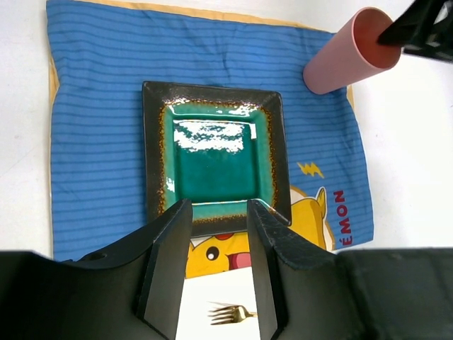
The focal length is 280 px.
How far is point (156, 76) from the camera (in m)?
0.381
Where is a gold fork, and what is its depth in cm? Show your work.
Location: (230, 313)
Edge pixels: (233, 304), (233, 322)
Apparent size = 322 - 304 = 18 px
Physical size ~ 2.4 cm
Depth = focal length * physical size / apparent size = 280 * 2.4 / 18 = 37.3 cm
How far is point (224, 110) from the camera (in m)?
0.399
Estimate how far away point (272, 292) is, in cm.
6.6
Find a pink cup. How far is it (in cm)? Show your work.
Location: (352, 57)
Edge pixels: (333, 37), (371, 75)
Apparent size = sqrt((371 - 333)**2 + (75 - 37)**2) = 54 px
Physical size ~ 7.5 cm
Depth = focal length * physical size / apparent size = 280 * 7.5 / 54 = 38.9 cm
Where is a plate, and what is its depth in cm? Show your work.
Location: (216, 142)
Edge pixels: (214, 87), (219, 233)
Apparent size = sqrt((219 - 214)**2 + (233 - 87)**2) = 146 px
Physical size ~ 20.4 cm
Depth = focal length * physical size / apparent size = 280 * 20.4 / 146 = 39.1 cm
